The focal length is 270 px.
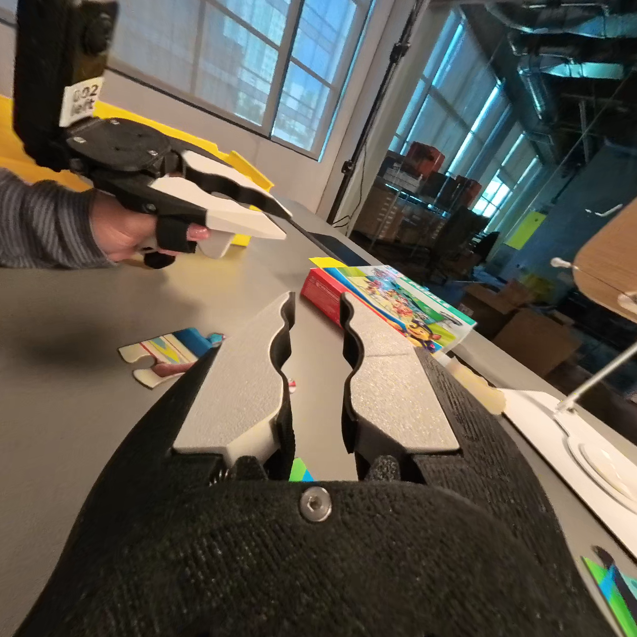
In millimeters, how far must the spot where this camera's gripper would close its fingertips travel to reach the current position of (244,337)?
63

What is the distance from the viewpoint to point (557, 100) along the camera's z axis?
3802mm

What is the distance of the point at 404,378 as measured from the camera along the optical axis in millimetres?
82

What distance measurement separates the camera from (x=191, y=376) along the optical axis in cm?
8.3

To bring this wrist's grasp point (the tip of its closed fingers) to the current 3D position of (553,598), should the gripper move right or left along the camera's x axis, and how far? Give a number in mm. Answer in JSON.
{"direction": "right", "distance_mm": 35}

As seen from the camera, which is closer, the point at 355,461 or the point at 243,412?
the point at 243,412

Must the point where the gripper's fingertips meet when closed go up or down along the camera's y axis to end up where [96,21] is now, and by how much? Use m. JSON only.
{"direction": "up", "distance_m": 0.150}

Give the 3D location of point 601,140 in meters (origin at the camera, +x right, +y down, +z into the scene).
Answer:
(3.937, -2.476, 3.725)

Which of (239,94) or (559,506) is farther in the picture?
(239,94)

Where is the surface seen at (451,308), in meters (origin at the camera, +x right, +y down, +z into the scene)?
(0.214, -0.016, 0.429)

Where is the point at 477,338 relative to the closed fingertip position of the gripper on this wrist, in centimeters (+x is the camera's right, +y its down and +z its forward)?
(29.3, 5.0, 33.8)

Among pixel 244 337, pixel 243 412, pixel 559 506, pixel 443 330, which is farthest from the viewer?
pixel 443 330

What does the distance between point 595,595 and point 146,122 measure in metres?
0.70

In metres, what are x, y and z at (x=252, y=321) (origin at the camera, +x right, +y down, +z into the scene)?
(-0.027, 0.001, 0.109)

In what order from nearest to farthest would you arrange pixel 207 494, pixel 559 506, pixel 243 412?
pixel 207 494, pixel 243 412, pixel 559 506

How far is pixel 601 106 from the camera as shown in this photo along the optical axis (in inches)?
133.09

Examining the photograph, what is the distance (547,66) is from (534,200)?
1.81m

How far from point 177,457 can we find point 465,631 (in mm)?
60

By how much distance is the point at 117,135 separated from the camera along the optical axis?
0.656ft

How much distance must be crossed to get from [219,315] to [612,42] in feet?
15.25

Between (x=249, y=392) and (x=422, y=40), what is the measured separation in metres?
4.09

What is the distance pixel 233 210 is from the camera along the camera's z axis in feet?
0.69

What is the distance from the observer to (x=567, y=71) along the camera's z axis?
3.17 m

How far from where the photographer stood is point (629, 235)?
0.28 metres

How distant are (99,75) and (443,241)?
3906 millimetres

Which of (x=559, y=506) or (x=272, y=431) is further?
(x=559, y=506)

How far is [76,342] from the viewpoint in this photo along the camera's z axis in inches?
7.25
